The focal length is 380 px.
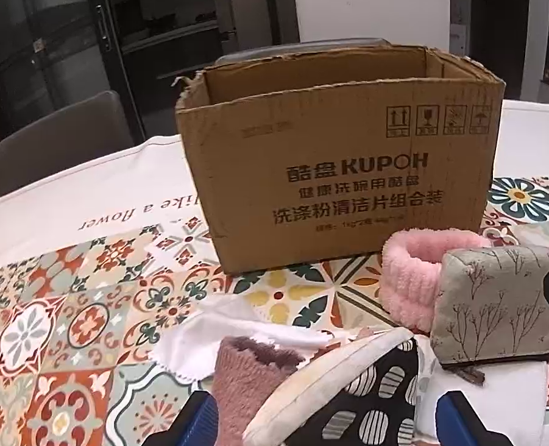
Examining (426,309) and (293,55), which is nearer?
(426,309)

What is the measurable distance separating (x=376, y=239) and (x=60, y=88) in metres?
1.708

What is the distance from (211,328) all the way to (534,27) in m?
2.934

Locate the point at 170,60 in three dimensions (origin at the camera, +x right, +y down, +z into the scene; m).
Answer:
(-0.965, -1.503, 3.098)

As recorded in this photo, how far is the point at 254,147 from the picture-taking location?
24.9 centimetres

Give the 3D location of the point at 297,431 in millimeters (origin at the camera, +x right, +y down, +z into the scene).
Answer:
(8, 85, 137)

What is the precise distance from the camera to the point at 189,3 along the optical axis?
309.9 centimetres

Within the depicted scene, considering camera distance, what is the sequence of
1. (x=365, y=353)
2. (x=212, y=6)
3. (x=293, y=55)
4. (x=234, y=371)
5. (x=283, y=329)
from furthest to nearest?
(x=212, y=6) > (x=293, y=55) > (x=283, y=329) > (x=234, y=371) > (x=365, y=353)

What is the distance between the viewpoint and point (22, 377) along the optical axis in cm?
27.2

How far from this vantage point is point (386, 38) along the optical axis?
50.74 inches

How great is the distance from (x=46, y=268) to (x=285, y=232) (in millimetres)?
320

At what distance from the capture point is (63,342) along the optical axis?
0.298 metres

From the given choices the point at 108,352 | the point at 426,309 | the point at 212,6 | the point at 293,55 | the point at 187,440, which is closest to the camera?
the point at 187,440

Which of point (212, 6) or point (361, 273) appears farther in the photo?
point (212, 6)

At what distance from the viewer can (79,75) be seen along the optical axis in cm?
143.8

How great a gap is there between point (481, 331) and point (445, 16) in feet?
4.768

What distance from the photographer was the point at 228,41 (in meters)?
1.544

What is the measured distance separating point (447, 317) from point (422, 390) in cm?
5.2

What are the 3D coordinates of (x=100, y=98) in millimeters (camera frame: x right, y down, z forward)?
(-358, -269, 686)

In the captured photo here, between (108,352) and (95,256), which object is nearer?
(108,352)

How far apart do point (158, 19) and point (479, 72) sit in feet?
12.202

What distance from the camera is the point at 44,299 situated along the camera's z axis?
356 mm

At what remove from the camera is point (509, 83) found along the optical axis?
247.7 centimetres
